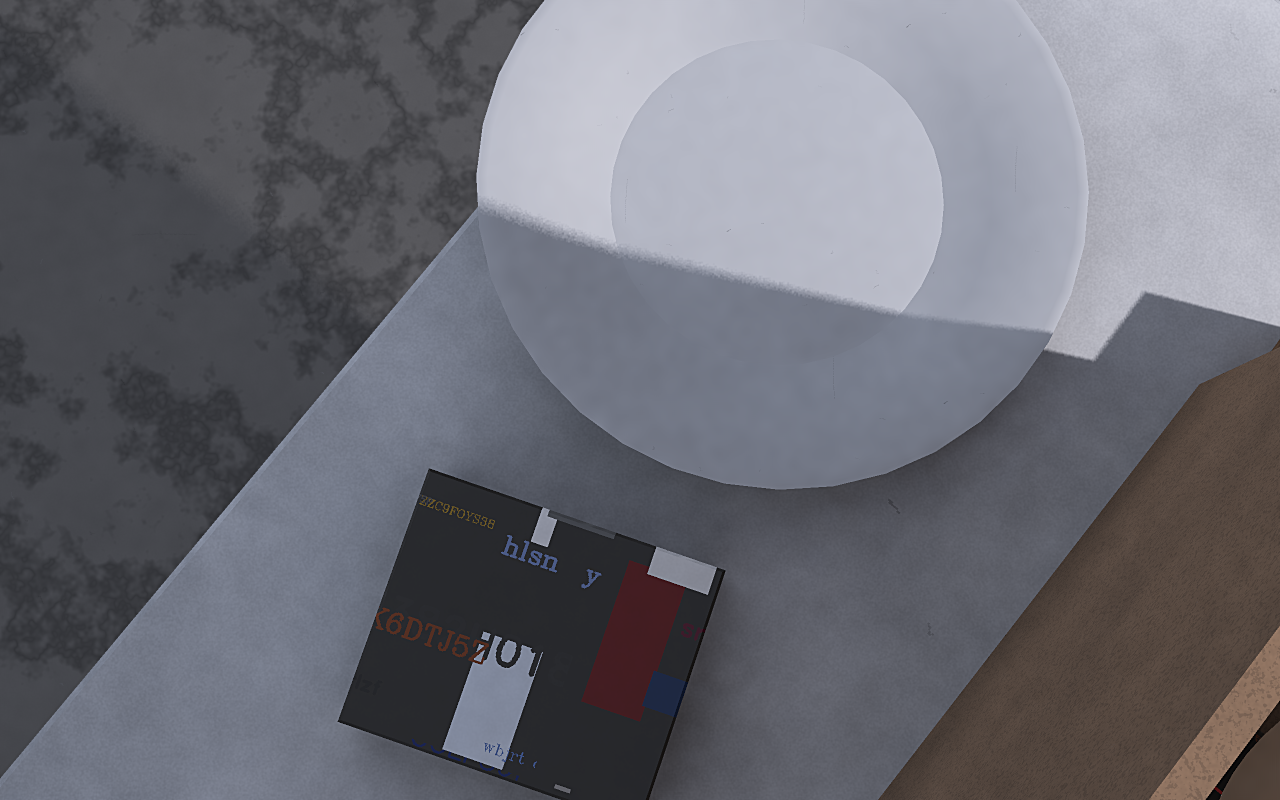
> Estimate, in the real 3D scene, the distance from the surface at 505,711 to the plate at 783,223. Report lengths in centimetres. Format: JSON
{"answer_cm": 15.8}
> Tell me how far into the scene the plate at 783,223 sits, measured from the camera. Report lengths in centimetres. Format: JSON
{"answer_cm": 53.6}
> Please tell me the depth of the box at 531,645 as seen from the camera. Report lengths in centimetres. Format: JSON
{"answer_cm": 49.5}
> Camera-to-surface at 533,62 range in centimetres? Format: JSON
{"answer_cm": 52.4}
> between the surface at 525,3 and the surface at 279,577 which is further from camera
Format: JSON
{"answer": "surface at 525,3"}
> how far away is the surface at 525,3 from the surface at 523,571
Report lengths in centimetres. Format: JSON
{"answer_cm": 88.8}
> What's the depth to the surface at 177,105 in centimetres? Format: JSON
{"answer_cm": 131.0}
